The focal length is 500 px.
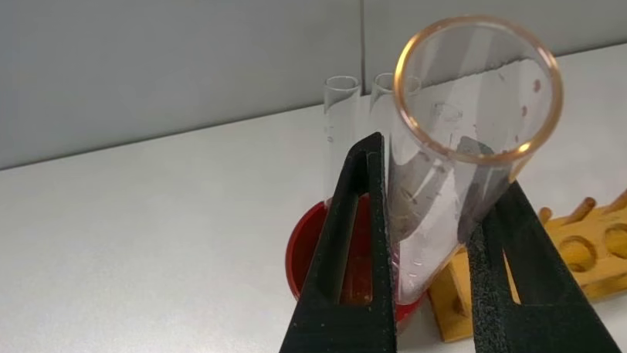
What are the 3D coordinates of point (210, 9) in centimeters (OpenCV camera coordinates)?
(-6.7, -11.1, 33.9)

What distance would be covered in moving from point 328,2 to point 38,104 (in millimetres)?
228

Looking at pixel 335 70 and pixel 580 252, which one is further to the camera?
pixel 335 70

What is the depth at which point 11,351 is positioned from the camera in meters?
0.381

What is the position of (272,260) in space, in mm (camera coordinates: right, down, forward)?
(-30, 64, 387)

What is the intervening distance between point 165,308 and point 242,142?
0.147 meters

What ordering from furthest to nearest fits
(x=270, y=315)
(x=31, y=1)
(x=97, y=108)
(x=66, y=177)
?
(x=66, y=177), (x=97, y=108), (x=270, y=315), (x=31, y=1)

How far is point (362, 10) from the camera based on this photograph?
0.360 m

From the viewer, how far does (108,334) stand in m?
0.377

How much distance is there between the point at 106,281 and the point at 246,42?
207 millimetres

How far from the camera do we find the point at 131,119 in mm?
427

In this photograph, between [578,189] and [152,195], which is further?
[152,195]

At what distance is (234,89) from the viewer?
0.415 metres

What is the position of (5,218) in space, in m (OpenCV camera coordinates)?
(-0.246, 0.034, 0.436)

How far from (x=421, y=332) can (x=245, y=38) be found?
24.4cm

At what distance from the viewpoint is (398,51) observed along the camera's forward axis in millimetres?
406

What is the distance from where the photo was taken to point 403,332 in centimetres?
34.6

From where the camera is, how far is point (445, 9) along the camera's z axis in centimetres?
37.0

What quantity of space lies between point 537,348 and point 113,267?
38.1 cm

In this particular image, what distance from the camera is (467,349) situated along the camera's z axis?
335 mm

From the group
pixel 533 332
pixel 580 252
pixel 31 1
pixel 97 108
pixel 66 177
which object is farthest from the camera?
pixel 66 177

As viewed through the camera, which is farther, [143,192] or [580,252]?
[143,192]

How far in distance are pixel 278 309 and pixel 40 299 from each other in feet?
0.586
